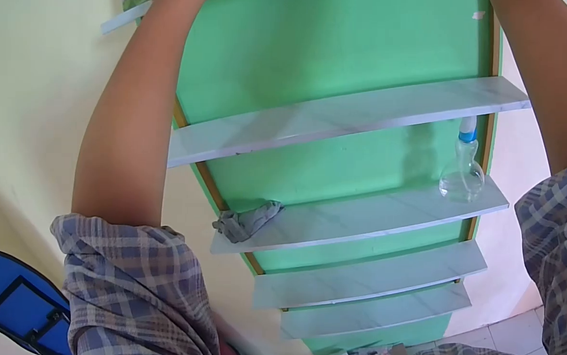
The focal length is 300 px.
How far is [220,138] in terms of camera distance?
0.465 metres

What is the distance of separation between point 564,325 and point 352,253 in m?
0.647

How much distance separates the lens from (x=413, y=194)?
0.577 metres

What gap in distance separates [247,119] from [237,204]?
0.244 m

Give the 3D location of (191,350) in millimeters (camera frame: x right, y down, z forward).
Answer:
(-84, 143, 210)

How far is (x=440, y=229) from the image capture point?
701mm

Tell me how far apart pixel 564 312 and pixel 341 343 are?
124.6 centimetres

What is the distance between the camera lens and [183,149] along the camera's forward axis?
0.472m

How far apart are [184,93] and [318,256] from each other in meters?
0.529

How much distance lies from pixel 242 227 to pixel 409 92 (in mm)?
402

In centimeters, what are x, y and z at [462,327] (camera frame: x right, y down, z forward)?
(81.2, 74.4, 109.8)

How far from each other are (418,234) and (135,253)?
2.305 feet

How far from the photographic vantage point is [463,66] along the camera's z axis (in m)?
0.432

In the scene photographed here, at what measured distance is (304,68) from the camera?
0.470 m

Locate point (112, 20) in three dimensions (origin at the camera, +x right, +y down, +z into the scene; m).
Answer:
(-0.263, -0.214, 0.334)

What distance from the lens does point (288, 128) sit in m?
0.440

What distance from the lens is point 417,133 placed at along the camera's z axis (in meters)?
0.532

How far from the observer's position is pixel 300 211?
0.629 metres
